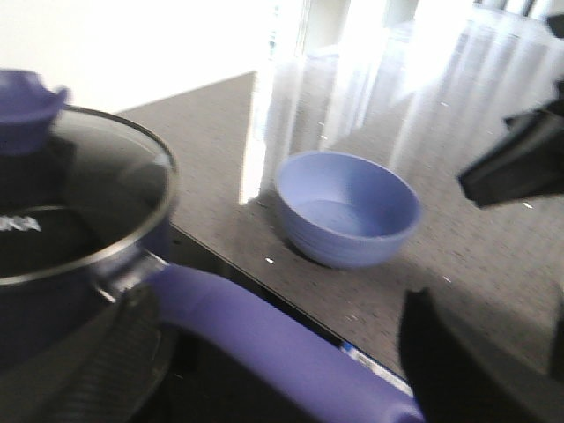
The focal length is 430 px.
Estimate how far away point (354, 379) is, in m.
0.171
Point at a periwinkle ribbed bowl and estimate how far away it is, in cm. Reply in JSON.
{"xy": [347, 211], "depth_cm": 49.7}
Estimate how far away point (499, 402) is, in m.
0.071
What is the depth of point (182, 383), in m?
0.312
